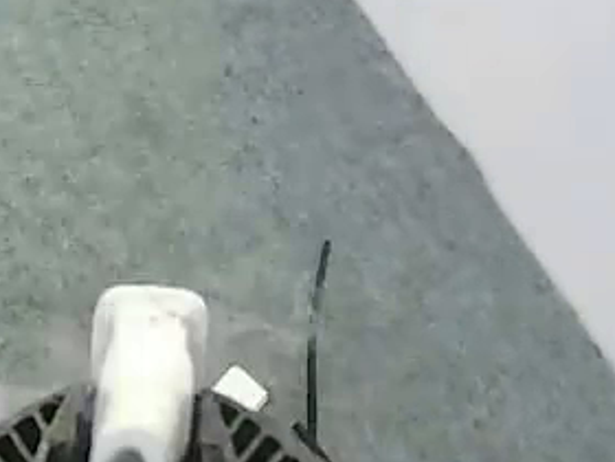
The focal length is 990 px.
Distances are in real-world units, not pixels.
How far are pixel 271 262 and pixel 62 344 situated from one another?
124mm

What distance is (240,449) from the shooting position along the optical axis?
0.115 metres

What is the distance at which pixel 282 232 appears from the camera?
525 millimetres

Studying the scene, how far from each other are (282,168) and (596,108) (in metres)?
0.171

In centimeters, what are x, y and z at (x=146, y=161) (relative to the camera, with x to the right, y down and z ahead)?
(-8.4, -3.6, 50.8)

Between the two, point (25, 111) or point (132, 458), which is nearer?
point (132, 458)

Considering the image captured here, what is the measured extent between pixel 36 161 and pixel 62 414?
378 mm

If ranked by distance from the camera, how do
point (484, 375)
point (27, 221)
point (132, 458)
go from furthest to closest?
1. point (484, 375)
2. point (27, 221)
3. point (132, 458)

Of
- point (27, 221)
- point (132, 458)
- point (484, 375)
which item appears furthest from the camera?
point (484, 375)

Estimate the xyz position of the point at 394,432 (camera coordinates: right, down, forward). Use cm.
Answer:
(4.2, 9.7, 48.9)

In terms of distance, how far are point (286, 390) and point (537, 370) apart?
155mm

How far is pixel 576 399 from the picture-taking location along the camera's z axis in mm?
553

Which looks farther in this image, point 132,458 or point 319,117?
point 319,117

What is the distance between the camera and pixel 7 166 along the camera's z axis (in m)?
0.469

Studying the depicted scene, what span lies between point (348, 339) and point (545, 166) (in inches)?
6.59

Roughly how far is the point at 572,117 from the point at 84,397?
1.581 ft

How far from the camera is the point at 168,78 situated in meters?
0.546

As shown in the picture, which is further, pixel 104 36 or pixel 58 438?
pixel 104 36

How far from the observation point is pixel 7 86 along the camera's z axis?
0.494 meters

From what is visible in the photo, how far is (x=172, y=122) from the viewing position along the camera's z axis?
1.741 ft

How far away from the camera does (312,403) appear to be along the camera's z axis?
473mm

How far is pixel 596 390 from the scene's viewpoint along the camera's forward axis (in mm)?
564

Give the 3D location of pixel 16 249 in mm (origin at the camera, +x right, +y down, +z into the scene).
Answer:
(-134, 9, 447)
